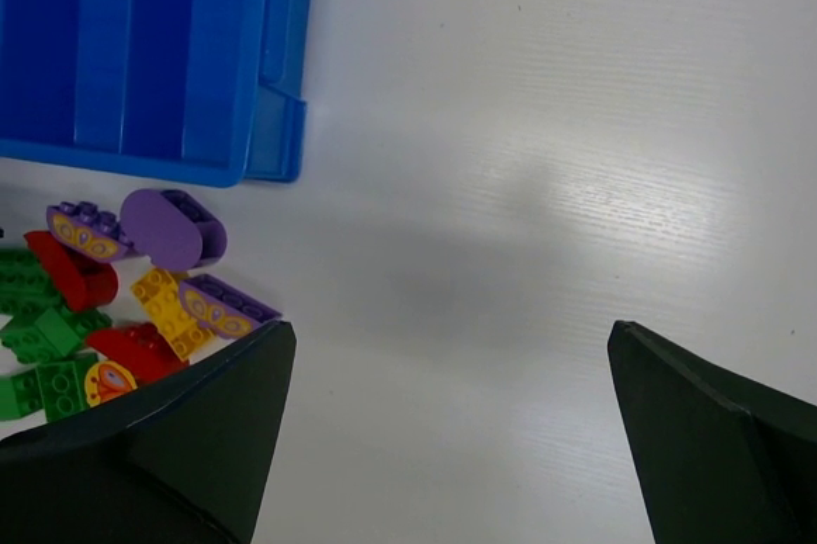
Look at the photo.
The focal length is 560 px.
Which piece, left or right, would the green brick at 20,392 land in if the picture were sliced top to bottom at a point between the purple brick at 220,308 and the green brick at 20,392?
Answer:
Left.
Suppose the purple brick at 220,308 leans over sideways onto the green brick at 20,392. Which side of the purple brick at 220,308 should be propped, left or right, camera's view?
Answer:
Left.
